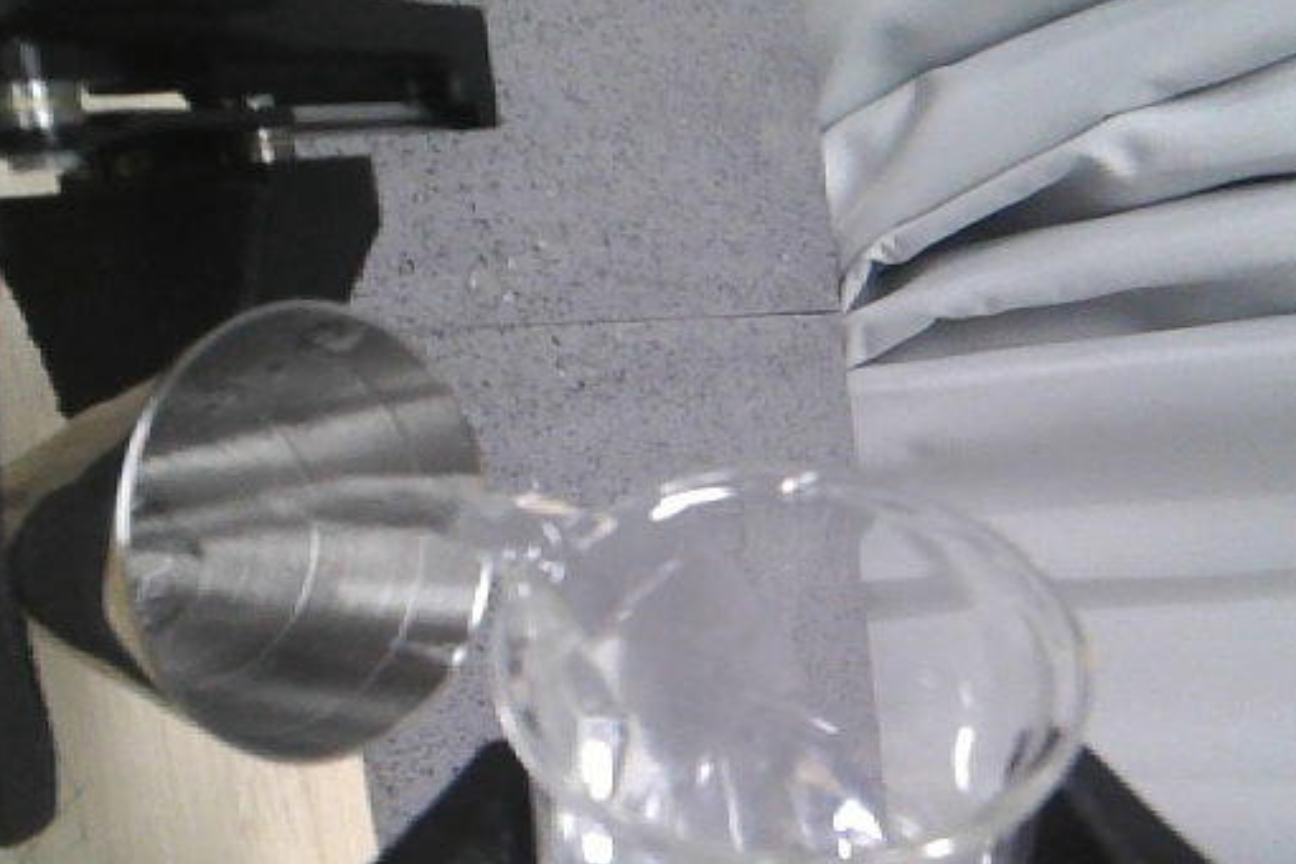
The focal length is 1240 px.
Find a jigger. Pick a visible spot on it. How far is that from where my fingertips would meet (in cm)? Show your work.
Where the fingertips would meet: at (802, 828), depth ~ 11.7 cm
Jigger: at (229, 532), depth ~ 12.9 cm
Ahead = object depth - fingertip depth = 12.9 - 11.7 = 1.2 cm
Right of the fingertips ~ -5.9 cm
Down from the fingertips ~ -2.8 cm
Straight-line distance = sqrt(ahead**2 + right**2 + down**2) = sqrt(1.2**2 + (-5.9)**2 + (-2.8)**2) = 6.6 cm
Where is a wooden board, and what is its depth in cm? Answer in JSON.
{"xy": [189, 850], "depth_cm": 25.8}
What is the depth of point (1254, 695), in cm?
54.7
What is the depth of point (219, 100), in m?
0.150
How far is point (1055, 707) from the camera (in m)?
0.118
